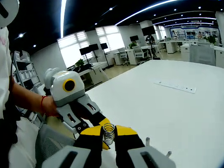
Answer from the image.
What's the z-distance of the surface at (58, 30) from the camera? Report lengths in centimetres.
Close to 301.3 centimetres.
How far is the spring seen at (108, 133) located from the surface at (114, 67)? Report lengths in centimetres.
Around 470.1 centimetres, point to point.
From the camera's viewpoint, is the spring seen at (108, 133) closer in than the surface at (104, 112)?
Yes
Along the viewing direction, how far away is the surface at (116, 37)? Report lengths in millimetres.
5065 millimetres.
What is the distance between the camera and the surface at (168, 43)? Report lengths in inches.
Roughly 163.7 inches from the viewpoint.
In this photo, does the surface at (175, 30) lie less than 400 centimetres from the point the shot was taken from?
No
